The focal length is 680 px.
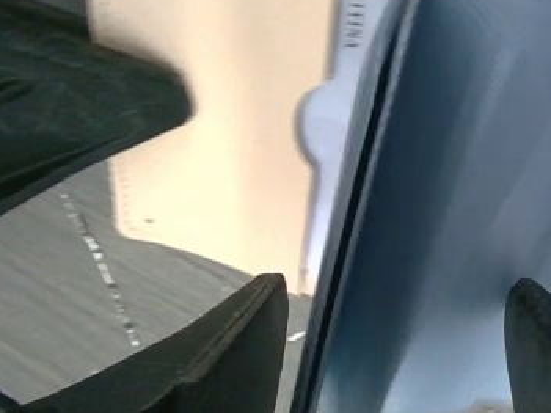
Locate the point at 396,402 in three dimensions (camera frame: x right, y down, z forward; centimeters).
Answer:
(3.0, 4.9, 16.5)

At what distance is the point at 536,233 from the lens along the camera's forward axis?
0.454 ft

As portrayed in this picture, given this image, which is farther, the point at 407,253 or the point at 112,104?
the point at 112,104

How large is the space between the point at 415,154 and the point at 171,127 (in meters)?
0.064

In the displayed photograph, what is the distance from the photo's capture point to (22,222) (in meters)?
0.249

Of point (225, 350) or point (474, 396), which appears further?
point (474, 396)

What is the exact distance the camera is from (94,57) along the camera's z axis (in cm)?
16.1

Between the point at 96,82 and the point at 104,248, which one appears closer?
the point at 96,82

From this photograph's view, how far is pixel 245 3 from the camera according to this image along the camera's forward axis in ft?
0.509

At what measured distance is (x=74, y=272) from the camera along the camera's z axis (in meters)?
0.245

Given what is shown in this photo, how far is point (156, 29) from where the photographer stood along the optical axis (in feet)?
0.543

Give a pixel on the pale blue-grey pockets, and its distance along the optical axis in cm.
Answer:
[501, 220], 14.0 cm

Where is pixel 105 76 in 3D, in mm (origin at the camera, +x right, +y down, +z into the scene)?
(-37, -29, 163)

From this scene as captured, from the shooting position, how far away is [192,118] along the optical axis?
0.574ft

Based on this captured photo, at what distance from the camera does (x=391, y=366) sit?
158 mm

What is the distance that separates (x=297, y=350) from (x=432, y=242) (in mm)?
73

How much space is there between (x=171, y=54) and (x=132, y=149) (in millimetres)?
30

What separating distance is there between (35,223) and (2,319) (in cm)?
5.8
